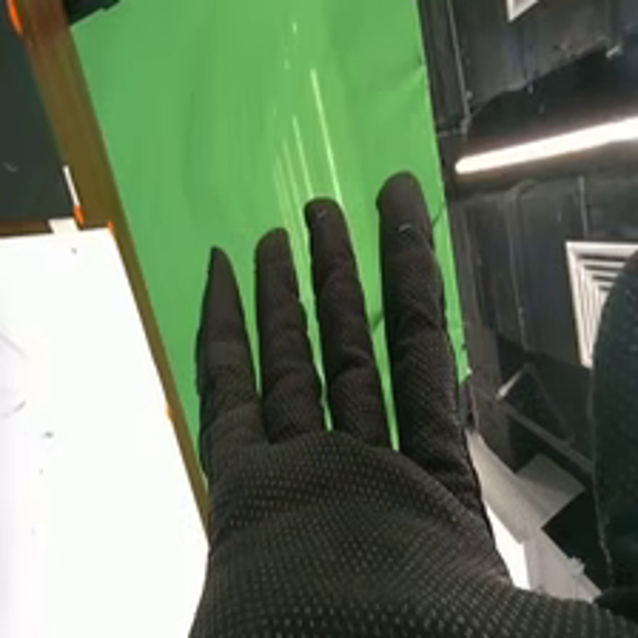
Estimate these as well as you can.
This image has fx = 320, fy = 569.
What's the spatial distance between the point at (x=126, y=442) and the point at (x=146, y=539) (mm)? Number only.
60
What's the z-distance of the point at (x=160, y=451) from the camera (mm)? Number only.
404
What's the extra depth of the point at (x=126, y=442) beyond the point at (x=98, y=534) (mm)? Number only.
75
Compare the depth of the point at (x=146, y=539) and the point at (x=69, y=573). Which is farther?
point at (x=146, y=539)
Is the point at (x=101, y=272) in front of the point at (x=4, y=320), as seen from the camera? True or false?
false
